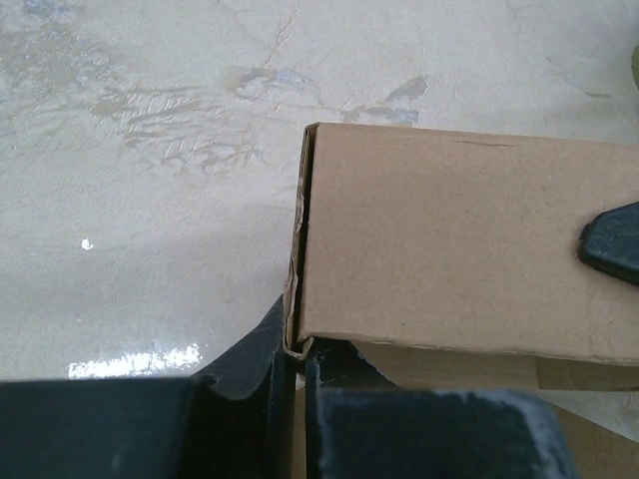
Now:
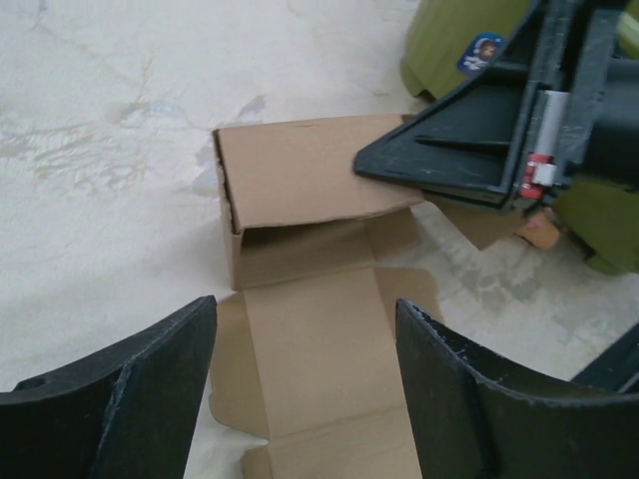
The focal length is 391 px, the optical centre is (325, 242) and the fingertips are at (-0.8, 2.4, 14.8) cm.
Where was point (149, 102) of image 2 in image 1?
[276, 69]
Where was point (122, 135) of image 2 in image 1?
[234, 105]
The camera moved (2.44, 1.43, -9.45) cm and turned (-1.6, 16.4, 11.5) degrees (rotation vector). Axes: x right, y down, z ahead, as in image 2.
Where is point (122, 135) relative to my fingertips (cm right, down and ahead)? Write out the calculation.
Match in image 1: (234, 105)
Lens distortion: small
With the camera's turn undone = (234, 105) rotated by (1.6, -16.4, -11.5) degrees = (71, 110)
Disparity in x = 71 - 122 = -51 px
Pixels from centre = 71 - 325 = -254 px
Depth = (focal length × move right - pixels from centre × move ahead) / disparity = (391 × 2.44 - (-254) × (-9.45)) / (-51) = (954.04 - 2400.3) / (-51) = -1446.26 / (-51) = 28.4 cm
Right of the camera ≈ -15.0 cm
Down from the camera ≈ -7.9 cm
Offset = (right, down, depth) - fingertips = (-15.0, -7.9, 28.4) - (-0.8, 2.4, 14.8) = (-14.2, -10.3, 13.6) cm
Between the fingers? no
